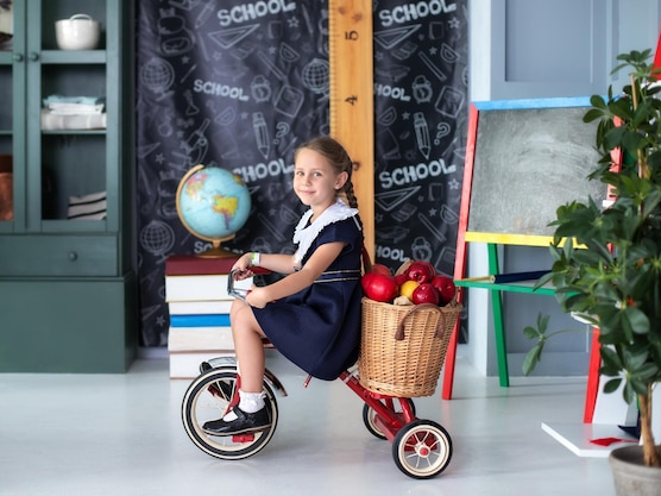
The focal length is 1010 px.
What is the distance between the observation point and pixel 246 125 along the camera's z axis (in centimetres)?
550

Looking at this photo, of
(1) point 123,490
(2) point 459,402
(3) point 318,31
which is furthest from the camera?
(3) point 318,31

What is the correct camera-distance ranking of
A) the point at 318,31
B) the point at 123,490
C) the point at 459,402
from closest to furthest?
1. the point at 123,490
2. the point at 459,402
3. the point at 318,31

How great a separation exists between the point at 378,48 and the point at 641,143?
2.93m

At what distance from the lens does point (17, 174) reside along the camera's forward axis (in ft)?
16.7

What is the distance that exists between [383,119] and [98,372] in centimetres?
204

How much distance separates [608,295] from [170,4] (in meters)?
3.54

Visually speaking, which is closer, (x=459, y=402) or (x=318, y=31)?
(x=459, y=402)

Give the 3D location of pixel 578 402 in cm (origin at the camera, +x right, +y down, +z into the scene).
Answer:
(111, 69, 454)

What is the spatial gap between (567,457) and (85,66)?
3.20 m

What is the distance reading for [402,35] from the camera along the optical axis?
216 inches

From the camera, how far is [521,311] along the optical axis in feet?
16.9

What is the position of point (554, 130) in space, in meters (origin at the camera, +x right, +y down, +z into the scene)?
(1.00, -0.53, 4.52)

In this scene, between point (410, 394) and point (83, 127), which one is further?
point (83, 127)

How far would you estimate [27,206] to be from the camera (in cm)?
510

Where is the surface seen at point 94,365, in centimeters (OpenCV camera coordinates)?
(-121, 60, 512)

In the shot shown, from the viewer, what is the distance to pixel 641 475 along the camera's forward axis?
8.66ft

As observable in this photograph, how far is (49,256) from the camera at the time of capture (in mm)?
5088

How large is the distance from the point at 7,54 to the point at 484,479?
10.7 feet

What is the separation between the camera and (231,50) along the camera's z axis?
546cm

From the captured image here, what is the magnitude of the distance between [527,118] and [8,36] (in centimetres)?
266

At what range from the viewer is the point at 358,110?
18.0 feet
